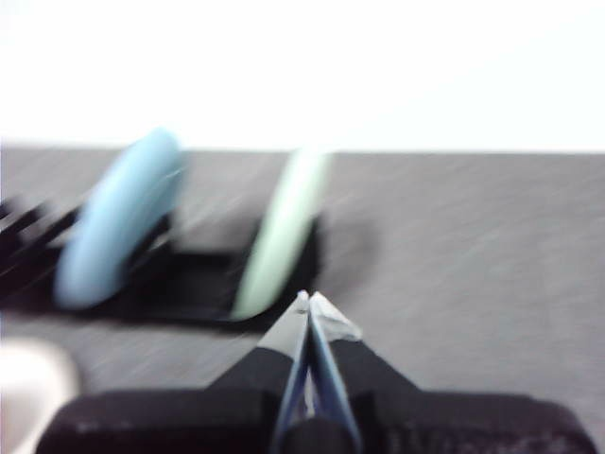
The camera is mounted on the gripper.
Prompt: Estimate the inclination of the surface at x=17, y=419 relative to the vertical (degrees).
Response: about 86 deg

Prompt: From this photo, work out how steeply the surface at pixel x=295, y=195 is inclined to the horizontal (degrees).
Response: about 73 deg

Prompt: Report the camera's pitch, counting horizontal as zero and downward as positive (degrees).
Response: about 33 deg

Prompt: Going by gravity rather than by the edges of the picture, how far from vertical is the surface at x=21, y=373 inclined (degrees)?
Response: about 66 deg

